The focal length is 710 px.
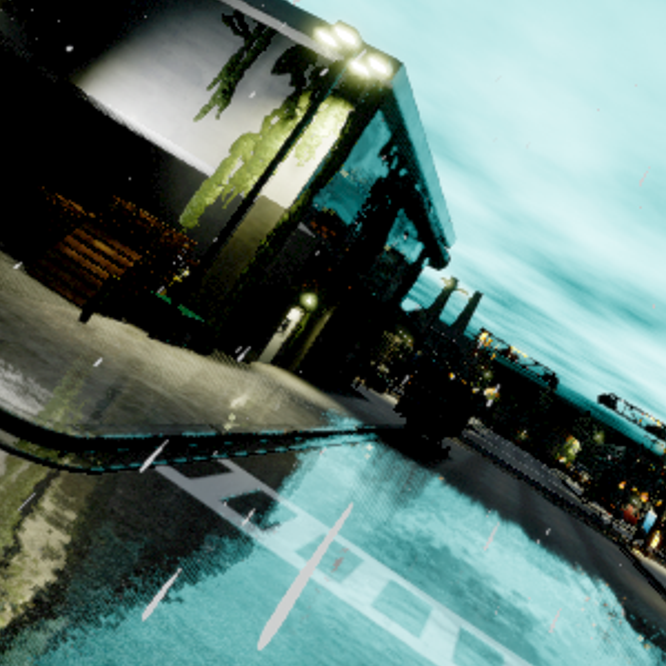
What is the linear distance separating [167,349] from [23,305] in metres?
4.94

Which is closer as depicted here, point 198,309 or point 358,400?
point 198,309

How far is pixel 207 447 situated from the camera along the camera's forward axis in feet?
46.6

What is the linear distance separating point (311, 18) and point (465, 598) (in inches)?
679

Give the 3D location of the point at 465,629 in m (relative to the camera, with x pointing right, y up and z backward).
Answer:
(2.32, -4.89, -12.60)

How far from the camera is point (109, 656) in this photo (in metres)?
6.80

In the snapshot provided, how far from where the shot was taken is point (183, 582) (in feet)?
28.7

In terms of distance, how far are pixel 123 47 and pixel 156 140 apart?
11.4ft

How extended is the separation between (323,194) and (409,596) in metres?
15.3

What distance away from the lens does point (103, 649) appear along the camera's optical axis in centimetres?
684

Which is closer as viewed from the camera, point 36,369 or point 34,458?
point 34,458

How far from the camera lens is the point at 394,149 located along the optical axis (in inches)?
1108

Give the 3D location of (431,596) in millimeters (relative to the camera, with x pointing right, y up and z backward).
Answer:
(1869, -4575, -13360)

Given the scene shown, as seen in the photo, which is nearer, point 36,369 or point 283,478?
point 36,369

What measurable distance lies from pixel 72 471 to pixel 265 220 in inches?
520

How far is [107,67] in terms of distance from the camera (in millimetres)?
24692

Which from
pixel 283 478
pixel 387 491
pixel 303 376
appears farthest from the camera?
pixel 303 376

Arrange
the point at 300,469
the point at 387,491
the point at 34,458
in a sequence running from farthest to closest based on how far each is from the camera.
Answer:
the point at 387,491, the point at 300,469, the point at 34,458

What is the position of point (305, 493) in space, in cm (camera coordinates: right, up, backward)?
(-40, -309, -1524)

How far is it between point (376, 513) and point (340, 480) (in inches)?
62.1

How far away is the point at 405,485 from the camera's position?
906 inches

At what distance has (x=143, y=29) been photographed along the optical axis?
24.6 metres

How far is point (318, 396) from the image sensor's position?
29626 millimetres
